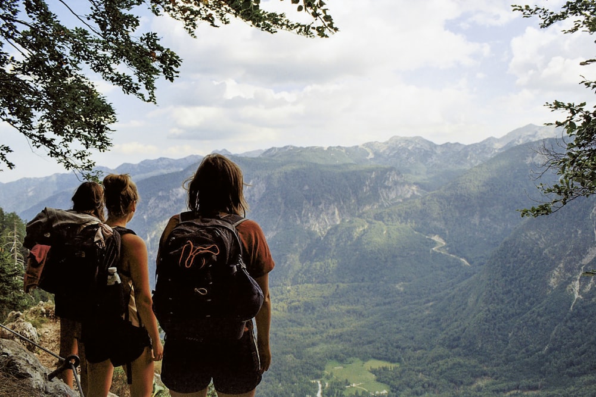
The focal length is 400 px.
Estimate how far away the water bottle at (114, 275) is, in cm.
324.0
